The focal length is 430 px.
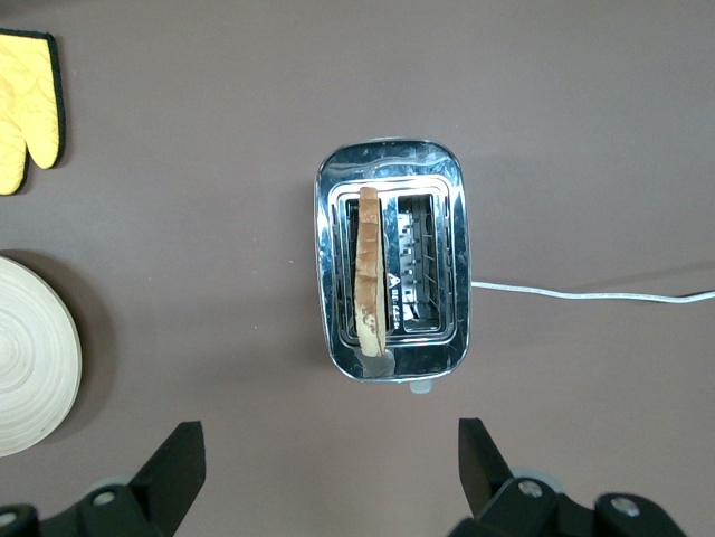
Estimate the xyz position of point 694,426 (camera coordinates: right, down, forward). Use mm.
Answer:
(495, 231, 634)

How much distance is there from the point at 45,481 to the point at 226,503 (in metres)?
0.290

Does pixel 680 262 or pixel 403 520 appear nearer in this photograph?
pixel 680 262

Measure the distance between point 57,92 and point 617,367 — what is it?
89.7 centimetres

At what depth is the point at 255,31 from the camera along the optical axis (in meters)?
0.597

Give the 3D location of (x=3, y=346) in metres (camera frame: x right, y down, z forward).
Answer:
(-0.512, 0.109, 0.615)

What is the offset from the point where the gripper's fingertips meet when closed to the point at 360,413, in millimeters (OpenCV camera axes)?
(11, 155, 485)

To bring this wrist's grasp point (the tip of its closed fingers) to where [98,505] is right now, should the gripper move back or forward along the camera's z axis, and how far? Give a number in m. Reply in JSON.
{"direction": "back", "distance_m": 0.063}

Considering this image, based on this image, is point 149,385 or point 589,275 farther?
point 149,385

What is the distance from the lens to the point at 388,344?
0.448m

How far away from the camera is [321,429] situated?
65.4 centimetres

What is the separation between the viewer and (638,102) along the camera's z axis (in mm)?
589

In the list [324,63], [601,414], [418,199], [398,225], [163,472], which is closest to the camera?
[163,472]

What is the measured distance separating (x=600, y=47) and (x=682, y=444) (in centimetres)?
58.5

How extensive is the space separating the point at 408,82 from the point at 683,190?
41.3 cm

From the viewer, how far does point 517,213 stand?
61.0 centimetres

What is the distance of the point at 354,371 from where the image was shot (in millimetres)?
455

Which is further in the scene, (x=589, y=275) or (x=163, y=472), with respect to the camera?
(x=589, y=275)

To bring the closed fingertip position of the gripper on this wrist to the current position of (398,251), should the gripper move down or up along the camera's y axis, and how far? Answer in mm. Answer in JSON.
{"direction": "up", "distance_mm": 79}

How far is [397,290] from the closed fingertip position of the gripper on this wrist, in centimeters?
28.4

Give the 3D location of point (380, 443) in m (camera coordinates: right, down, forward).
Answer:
(0.031, 0.262, 0.653)

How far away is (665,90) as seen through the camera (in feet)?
1.924

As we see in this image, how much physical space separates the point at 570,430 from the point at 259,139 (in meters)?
0.624

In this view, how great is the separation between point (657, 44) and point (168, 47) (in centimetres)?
67.4

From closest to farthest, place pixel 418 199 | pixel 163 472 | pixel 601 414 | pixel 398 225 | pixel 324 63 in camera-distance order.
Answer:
pixel 163 472 < pixel 398 225 < pixel 418 199 < pixel 324 63 < pixel 601 414

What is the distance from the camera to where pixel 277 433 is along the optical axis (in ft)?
2.154

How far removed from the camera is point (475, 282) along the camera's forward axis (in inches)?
24.40
